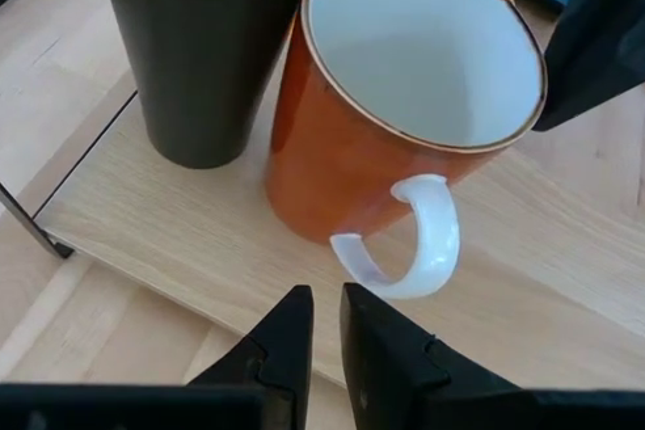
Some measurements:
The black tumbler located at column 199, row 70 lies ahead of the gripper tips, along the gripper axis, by 7.7 centimeters.
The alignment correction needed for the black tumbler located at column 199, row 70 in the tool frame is 4.4 centimeters to the left and 5.8 centimeters up.
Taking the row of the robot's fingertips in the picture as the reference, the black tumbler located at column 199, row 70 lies above it.
